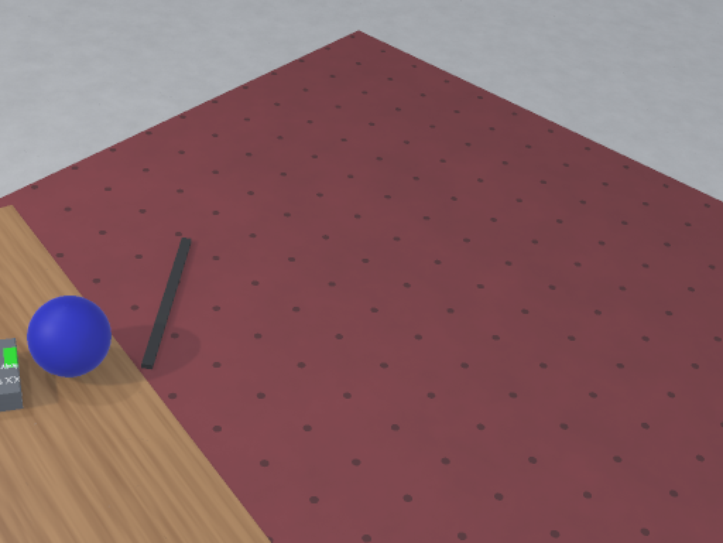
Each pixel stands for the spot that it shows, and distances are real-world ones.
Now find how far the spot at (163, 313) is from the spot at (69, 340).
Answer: Approx. 0.12 meters.
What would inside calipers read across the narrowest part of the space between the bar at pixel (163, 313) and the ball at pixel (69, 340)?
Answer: Approx. 0.03 meters.
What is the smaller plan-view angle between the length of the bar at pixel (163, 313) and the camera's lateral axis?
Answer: Approx. 86 degrees.
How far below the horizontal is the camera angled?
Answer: Approx. 39 degrees.
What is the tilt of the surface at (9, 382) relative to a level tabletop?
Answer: Approx. 0 degrees.
